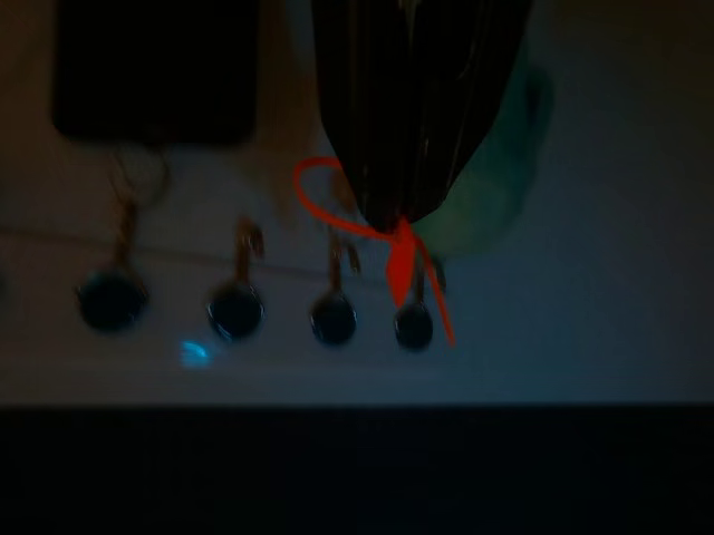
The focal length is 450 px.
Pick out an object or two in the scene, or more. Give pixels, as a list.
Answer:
- orange-looped keys (401,265)

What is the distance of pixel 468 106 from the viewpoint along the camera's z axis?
0.239 ft

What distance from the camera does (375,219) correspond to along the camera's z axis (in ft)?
0.31

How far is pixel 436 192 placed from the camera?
0.09 m

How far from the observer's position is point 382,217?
0.09 metres
